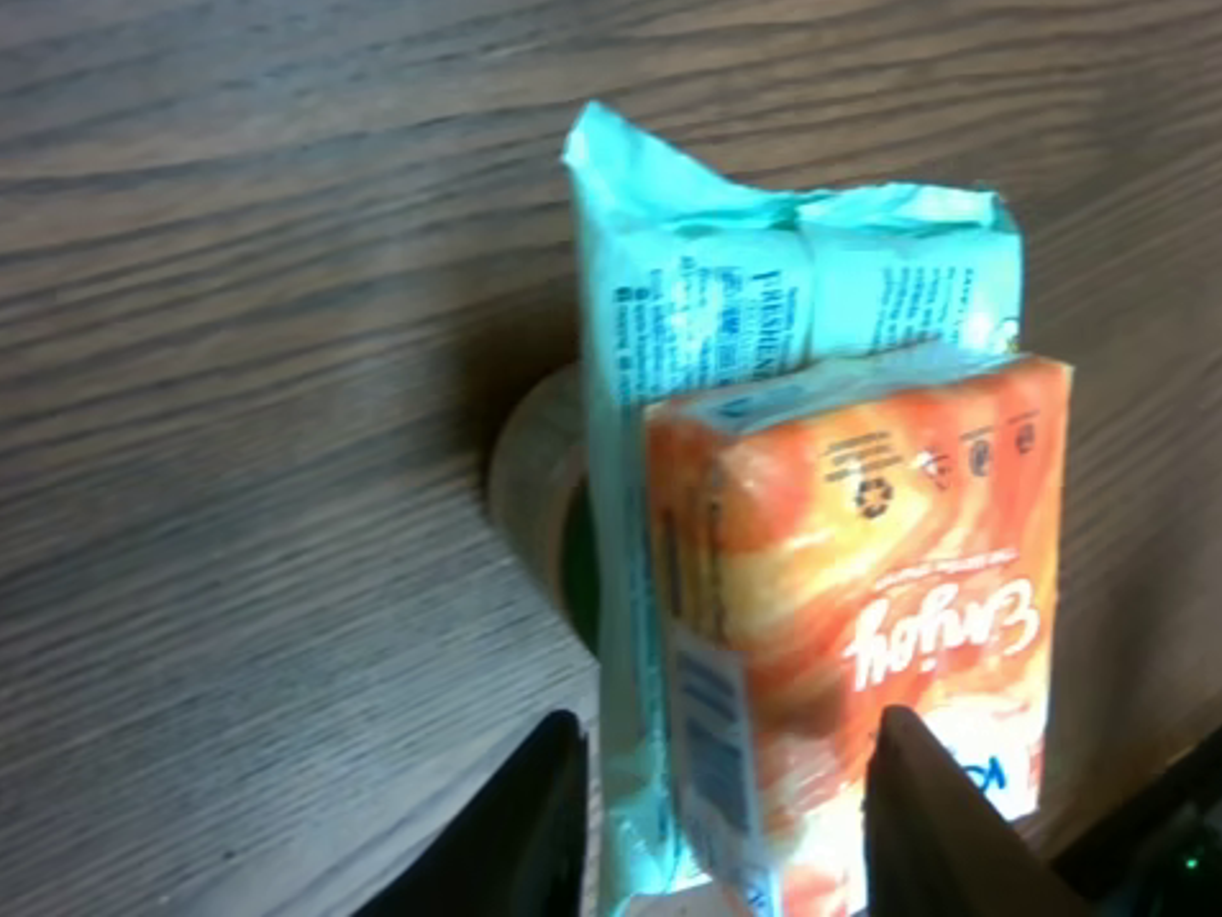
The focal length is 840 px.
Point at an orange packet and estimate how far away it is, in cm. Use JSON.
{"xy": [856, 477], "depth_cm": 9.9}
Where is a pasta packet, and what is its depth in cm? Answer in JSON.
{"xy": [749, 280], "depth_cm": 11.0}
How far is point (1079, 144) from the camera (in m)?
0.282
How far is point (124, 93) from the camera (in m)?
0.158
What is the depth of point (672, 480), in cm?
10.3
